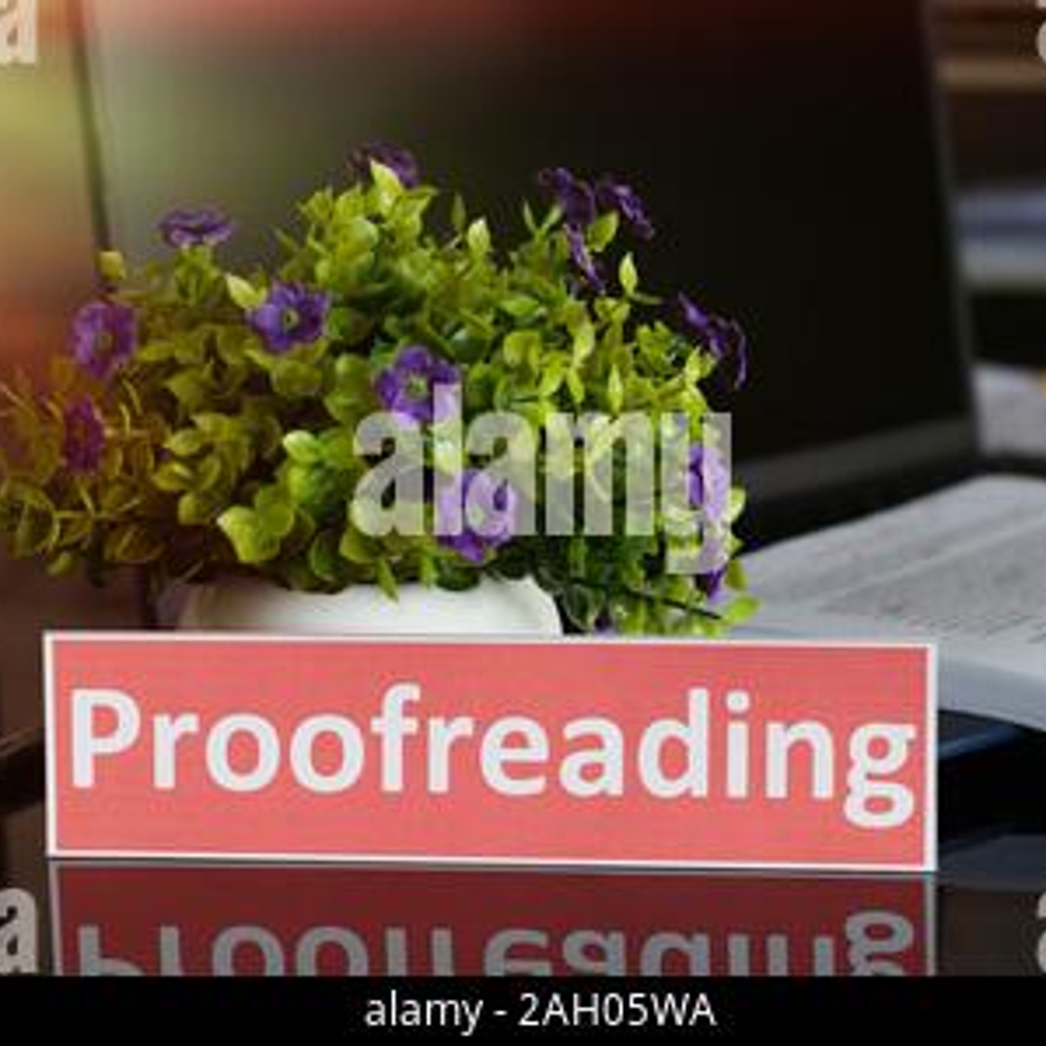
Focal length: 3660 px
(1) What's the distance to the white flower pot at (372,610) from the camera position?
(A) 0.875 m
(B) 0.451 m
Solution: (A) 0.875 m
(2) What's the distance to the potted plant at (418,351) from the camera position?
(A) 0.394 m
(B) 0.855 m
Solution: (B) 0.855 m
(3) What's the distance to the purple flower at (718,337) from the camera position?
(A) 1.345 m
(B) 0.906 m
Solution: (B) 0.906 m
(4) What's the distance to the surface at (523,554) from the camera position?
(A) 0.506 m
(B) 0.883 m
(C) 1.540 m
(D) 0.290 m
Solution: (B) 0.883 m
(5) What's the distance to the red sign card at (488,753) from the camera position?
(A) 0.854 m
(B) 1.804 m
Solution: (A) 0.854 m
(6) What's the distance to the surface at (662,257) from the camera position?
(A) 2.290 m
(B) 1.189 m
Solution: (B) 1.189 m
